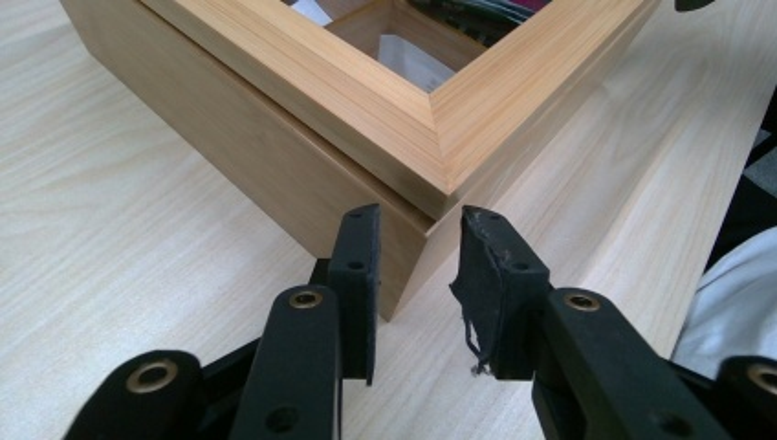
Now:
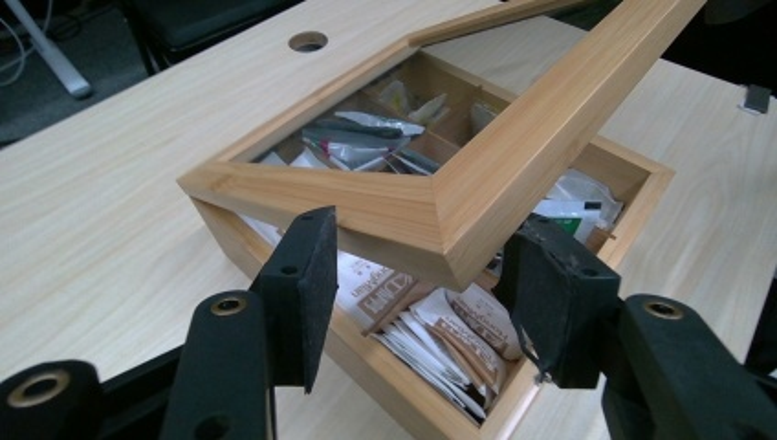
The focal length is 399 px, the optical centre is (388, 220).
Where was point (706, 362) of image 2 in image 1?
on the gripper
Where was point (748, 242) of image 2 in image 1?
[730, 106]
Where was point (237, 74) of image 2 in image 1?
out of view
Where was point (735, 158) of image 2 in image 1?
[719, 31]
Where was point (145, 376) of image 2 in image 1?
on the gripper
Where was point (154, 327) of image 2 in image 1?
out of view
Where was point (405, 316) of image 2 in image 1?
hidden
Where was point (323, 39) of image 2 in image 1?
out of view
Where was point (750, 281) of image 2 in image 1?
[732, 141]
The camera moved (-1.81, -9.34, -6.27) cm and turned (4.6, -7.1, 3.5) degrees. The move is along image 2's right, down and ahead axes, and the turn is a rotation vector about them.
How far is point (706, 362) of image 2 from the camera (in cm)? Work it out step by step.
In image 1: it moves with the camera, so can't triangulate
Depth by eye ≈ 5.6 cm
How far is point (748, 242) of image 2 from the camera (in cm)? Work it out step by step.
In image 1: (730, 106)
Lens distortion: small
Without the rotation = (730, 106) rotated by (-4.6, 7.1, -3.5) degrees = (809, 104)
Shift in y = 104 - 242 = -138 px
Pixels from centre = 104 - 220 = -116 px
Depth = (focal length * move down - pixels from centre * move ahead) / shift = (399 * (-9.34) - (-116) * (-6.27)) / (-138) = (-3726.66 - 727.32) / (-138) = -4453.98 / (-138) = 32.3 cm
